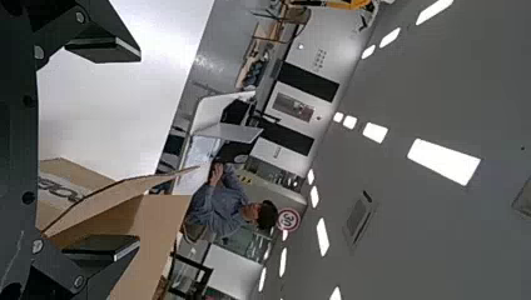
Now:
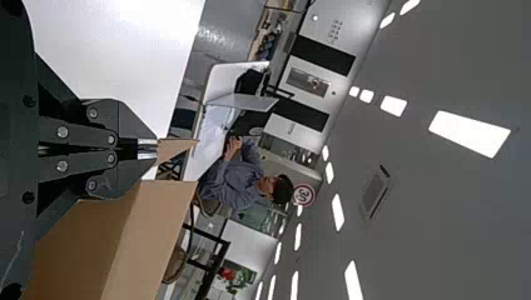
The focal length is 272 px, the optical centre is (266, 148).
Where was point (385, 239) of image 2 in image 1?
[368, 264]
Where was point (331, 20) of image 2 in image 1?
[315, 50]
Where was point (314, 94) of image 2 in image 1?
[300, 119]
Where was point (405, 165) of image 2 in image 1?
[386, 191]
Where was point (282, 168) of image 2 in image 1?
[267, 192]
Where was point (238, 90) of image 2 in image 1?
[224, 120]
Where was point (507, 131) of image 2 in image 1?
[478, 161]
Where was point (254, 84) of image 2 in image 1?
[240, 114]
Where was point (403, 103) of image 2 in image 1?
[384, 130]
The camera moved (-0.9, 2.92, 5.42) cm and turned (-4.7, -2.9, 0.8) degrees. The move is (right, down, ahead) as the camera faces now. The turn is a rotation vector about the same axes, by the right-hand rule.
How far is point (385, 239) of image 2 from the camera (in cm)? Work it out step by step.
Same point in image 1: (368, 264)
Lens distortion: small
Without the rotation = (368, 264) rotated by (4.7, 2.9, -0.8) degrees = (382, 239)
Shift in x = 382 - 385 = -3 px, too small to triangulate
Depth by eye: about 338.5 cm
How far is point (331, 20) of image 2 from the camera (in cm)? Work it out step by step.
Same point in image 1: (315, 50)
Lens distortion: small
Without the rotation = (315, 50) rotated by (4.7, 2.9, -0.8) degrees = (330, 22)
Shift in y = 22 - 20 = 2 px, too small to triangulate
Depth by eye: about 833.8 cm
